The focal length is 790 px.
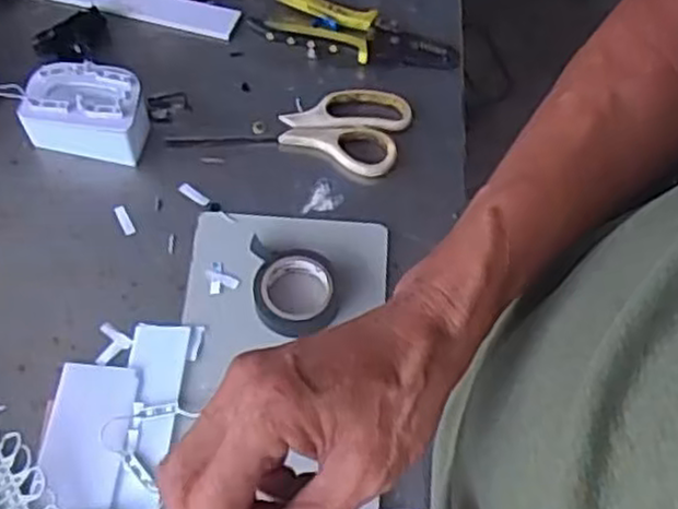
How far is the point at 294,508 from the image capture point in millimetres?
306

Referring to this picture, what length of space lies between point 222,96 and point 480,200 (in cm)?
34.7

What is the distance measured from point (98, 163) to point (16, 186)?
0.06m

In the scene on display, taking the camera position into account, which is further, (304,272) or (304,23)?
(304,23)

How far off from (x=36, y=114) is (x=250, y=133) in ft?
0.52

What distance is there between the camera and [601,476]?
27.4 cm

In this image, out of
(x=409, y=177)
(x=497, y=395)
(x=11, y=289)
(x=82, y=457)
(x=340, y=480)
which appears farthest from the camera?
(x=409, y=177)

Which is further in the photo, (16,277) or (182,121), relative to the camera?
(182,121)

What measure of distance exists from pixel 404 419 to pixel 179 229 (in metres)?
0.33

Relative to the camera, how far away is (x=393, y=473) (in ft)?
1.00

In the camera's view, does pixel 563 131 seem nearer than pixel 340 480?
No

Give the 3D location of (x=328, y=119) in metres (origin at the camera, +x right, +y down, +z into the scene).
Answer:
(-0.008, -0.106, 0.622)

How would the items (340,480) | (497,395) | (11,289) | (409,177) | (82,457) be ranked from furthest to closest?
(409,177) → (11,289) → (82,457) → (497,395) → (340,480)

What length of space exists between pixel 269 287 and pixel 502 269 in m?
0.24

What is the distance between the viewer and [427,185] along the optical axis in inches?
24.25

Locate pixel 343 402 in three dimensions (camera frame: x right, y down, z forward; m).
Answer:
(0.002, 0.055, 0.297)

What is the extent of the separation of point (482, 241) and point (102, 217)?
34.8 cm

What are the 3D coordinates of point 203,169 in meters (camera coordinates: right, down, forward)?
(-0.104, -0.065, 0.610)

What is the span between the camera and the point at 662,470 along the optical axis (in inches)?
10.31

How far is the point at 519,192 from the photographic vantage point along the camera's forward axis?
1.134 ft

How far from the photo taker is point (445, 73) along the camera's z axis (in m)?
0.66

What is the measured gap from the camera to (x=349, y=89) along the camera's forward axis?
641 mm

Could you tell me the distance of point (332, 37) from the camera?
2.175 ft
